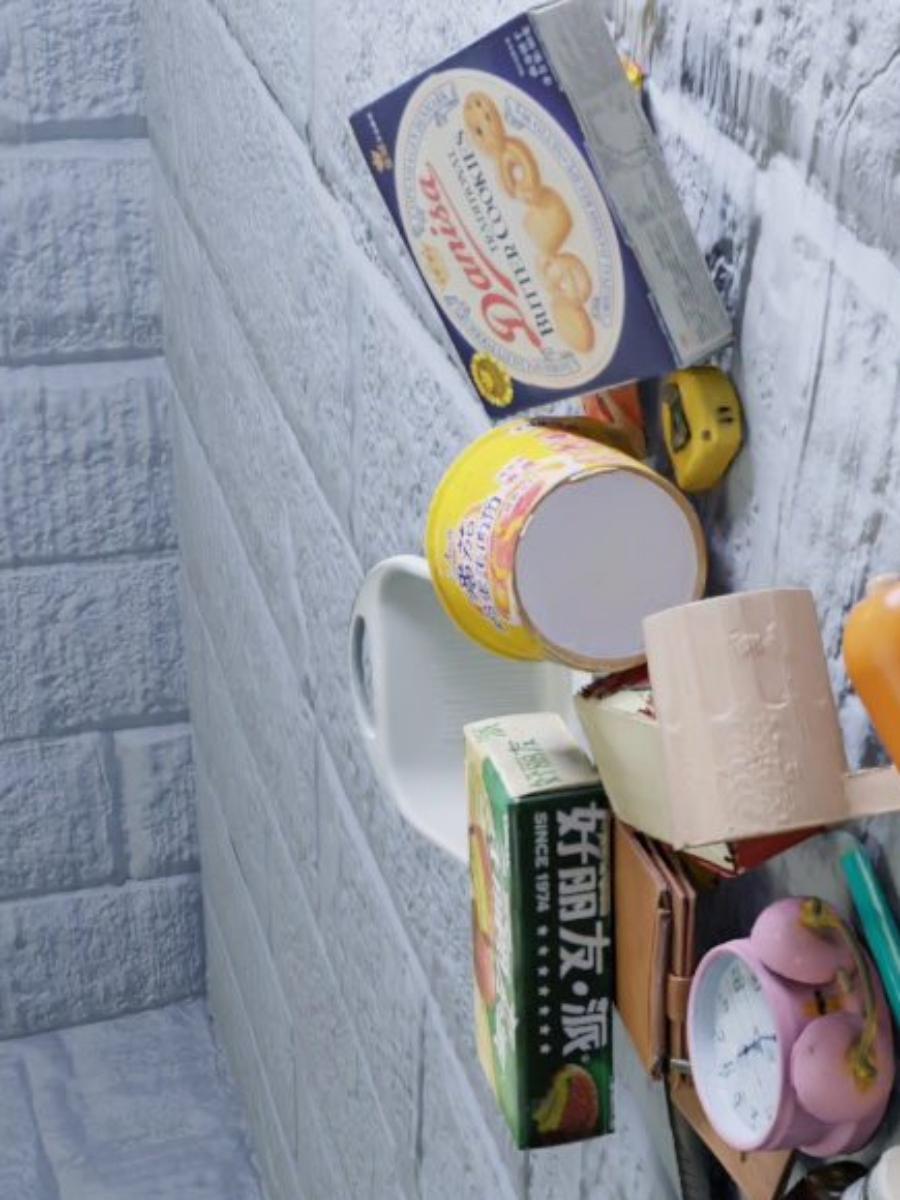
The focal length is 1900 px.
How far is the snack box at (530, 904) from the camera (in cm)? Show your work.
Edge pixels: (536, 714), (547, 1147)
True size: about 25.8 cm
Apparent size = sqrt((547 - 536)^2 + (1147 - 714)^2) = 433 px
Distance from the camera = focal length * true size / apparent size = 1900 * 25.8 / 433 = 113.2 cm
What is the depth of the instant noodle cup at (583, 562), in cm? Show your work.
Edge pixels: (423, 548), (706, 548)
True size: about 15.1 cm
Apparent size = 706 - 423 = 283 px
Distance from the camera = focal length * true size / apparent size = 1900 * 15.1 / 283 = 101.4 cm
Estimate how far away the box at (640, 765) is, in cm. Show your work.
Edge pixels: (577, 693), (763, 864)
True size: about 12.8 cm
Apparent size = sqrt((763 - 577)^2 + (864 - 693)^2) = 253 px
Distance from the camera = focal length * true size / apparent size = 1900 * 12.8 / 253 = 96.1 cm
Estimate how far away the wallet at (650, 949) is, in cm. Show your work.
Edge pixels: (655, 843), (655, 1077)
True size: about 13.0 cm
Apparent size = 1077 - 843 = 234 px
Distance from the camera = focal length * true size / apparent size = 1900 * 13.0 / 234 = 105.6 cm
